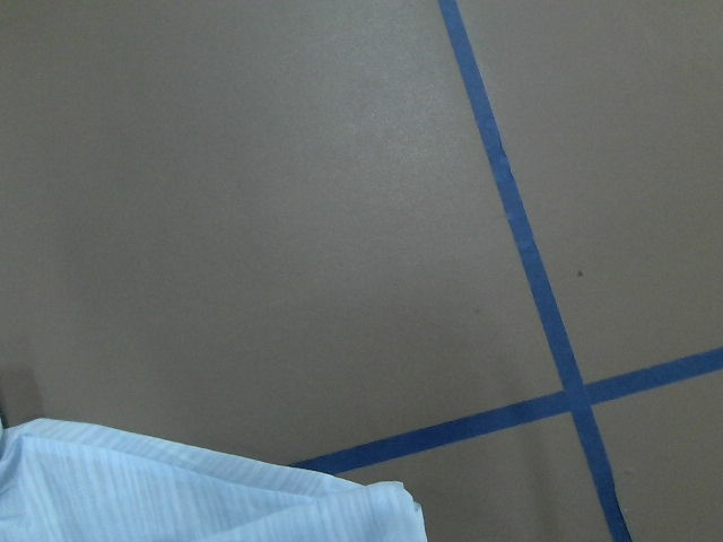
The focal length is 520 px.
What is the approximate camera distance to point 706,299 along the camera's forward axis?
259mm

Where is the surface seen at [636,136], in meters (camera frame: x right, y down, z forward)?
(0.145, -0.071, 0.277)

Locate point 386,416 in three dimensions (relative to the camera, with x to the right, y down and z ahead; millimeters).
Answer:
(12, 71, 253)

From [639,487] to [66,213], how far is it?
12.55 inches

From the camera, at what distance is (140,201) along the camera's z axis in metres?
0.280

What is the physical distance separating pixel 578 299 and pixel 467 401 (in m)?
0.076

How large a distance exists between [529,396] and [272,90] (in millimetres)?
211

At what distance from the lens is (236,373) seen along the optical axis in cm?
25.9

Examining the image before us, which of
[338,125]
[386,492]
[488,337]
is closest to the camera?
[386,492]

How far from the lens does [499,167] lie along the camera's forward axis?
0.907 feet

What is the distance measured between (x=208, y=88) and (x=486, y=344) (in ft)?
0.673

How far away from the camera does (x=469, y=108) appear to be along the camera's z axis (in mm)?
284

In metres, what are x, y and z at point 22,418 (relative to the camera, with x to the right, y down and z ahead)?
(-0.171, 0.075, 0.260)

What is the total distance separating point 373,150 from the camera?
0.922ft

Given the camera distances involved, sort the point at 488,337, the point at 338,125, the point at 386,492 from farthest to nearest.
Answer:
the point at 338,125 > the point at 488,337 > the point at 386,492

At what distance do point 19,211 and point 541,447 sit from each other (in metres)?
0.296

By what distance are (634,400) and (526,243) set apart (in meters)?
0.091

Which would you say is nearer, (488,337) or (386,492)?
(386,492)

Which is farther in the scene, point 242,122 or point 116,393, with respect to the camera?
point 242,122

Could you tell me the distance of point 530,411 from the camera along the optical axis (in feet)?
0.822

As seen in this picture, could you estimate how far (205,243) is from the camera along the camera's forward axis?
0.274 meters

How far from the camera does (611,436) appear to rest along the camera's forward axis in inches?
9.73
